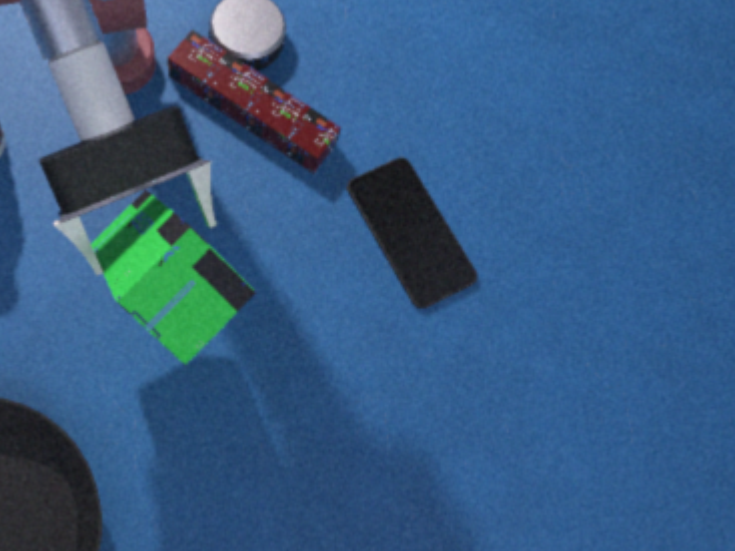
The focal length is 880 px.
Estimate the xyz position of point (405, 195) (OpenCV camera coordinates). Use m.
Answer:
(0.037, -0.086, 0.944)

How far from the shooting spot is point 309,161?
921 mm

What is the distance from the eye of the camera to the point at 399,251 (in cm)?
92.3

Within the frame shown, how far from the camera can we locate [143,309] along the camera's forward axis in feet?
1.89

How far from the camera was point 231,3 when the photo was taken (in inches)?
37.39

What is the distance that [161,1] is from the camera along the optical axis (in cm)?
97.5

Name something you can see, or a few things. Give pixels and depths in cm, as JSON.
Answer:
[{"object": "can", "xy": [249, 29], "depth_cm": 94.3}, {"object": "box", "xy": [169, 277], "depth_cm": 57.8}, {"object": "phone", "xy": [411, 233], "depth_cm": 93.2}]

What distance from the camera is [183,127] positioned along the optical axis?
2.129 feet

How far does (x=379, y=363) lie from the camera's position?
2.922 ft

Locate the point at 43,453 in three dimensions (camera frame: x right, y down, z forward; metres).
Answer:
(-0.308, 0.169, 0.799)

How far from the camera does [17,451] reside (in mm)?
795
